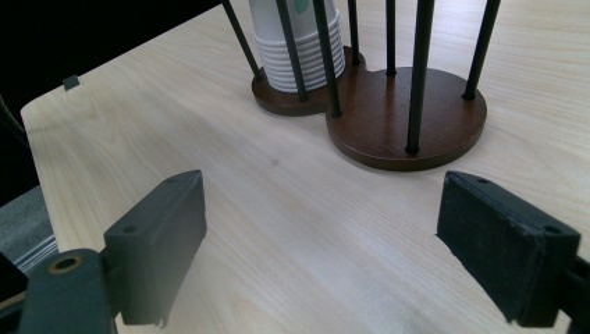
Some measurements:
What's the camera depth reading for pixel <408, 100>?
Seen from the camera, pixel <408, 100> lies at a depth of 22 centimeters.

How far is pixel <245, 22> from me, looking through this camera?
Pixel <245, 22> sits 45 centimeters from the camera.

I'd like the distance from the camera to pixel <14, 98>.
The distance between the lens and pixel <14, 98> is 103 centimeters.

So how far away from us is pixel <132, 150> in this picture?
The z-distance from the camera to pixel <132, 150> is 27 centimeters.

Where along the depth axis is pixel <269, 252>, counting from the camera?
The depth at pixel <269, 252> is 17 centimeters.

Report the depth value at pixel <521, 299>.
Judging by eye, pixel <521, 299> is 6 centimeters from the camera.

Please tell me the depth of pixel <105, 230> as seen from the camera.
Seen from the camera, pixel <105, 230> lies at a depth of 21 centimeters.

